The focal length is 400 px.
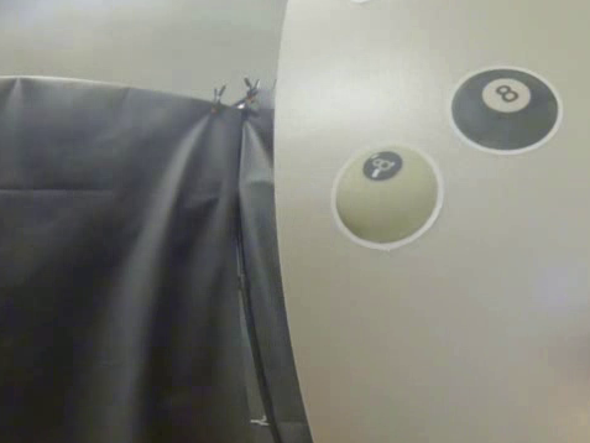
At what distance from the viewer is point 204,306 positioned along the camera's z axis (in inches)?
37.26

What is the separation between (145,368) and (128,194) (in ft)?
1.469

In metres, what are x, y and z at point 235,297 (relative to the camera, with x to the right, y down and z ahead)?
(-0.151, 0.202, 0.984)

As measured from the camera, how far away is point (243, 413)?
87.1 centimetres

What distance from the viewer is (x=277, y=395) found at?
0.807m

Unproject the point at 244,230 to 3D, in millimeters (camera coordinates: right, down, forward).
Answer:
(-127, 22, 1015)

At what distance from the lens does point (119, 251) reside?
2.921 ft

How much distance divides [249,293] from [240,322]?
0.301ft

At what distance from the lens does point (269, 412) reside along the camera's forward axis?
81.6 centimetres

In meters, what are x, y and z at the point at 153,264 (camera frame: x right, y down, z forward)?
(-0.336, 0.090, 0.912)

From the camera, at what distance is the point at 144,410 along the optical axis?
2.542 ft

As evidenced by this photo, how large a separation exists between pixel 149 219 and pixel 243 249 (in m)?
0.255

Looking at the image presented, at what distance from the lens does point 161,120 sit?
105.4 cm

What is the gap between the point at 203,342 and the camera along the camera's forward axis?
91.0cm

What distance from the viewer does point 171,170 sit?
1.021 meters

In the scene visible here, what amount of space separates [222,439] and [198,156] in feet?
2.616

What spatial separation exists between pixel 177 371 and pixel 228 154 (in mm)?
646
